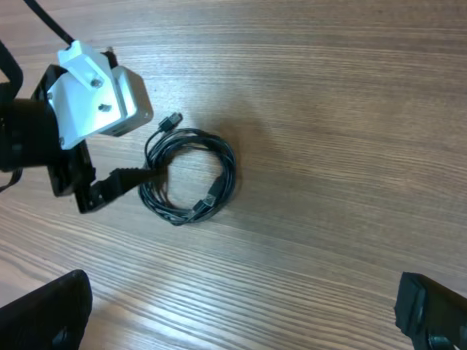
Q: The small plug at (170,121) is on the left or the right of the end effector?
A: left
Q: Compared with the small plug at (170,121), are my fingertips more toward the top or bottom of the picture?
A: bottom
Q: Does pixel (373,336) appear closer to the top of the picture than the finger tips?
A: no
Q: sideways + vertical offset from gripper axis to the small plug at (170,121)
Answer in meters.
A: left by 0.108m, then down by 0.052m
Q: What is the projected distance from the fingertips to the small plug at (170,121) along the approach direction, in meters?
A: 0.354m
